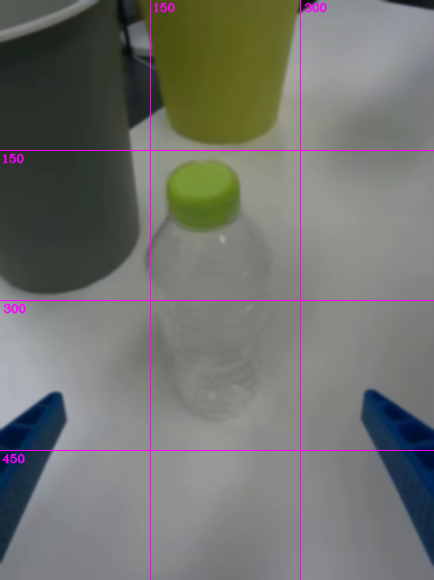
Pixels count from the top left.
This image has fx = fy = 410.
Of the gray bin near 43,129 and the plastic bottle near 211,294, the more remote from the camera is the gray bin.
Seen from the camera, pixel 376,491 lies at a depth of 28.2 cm.
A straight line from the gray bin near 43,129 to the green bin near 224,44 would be 26.0 cm long.
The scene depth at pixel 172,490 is 28.6 cm.
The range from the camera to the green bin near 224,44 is 42.8 cm.
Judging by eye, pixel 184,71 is 46.4 cm from the camera.
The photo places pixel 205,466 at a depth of 29.5 cm.
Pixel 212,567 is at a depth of 25.8 cm.
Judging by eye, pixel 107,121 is 29.9 cm from the camera.
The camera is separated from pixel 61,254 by 35.4 cm.
